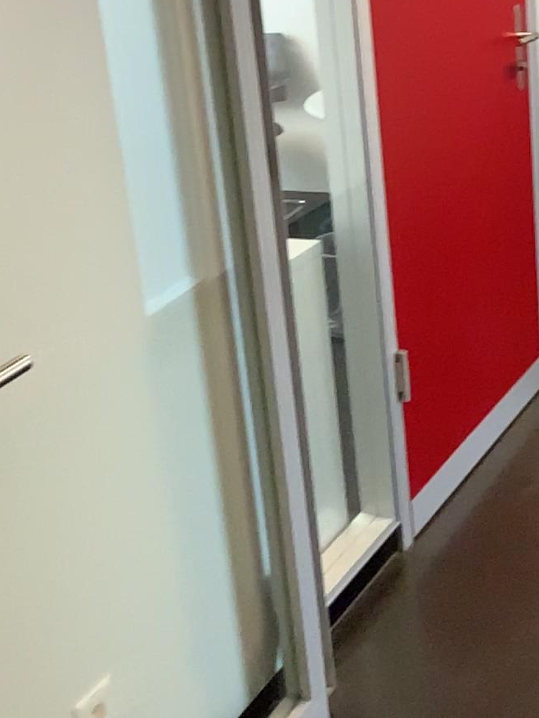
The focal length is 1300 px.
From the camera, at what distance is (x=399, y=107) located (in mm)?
2896

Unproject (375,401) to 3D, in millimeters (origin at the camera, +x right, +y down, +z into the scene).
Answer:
(240, 97, 2961)

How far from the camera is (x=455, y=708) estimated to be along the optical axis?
2.50 m

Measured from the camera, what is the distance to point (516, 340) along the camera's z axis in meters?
3.70

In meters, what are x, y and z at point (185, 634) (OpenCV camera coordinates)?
(-0.14, 0.48, 2.32)

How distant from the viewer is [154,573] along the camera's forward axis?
2205mm

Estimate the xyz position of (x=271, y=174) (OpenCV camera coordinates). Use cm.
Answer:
(0, -31, 222)

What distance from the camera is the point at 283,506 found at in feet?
7.66

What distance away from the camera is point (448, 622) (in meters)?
2.77

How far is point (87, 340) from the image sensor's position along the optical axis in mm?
1993

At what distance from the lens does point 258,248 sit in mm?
2189

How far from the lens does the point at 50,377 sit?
195cm
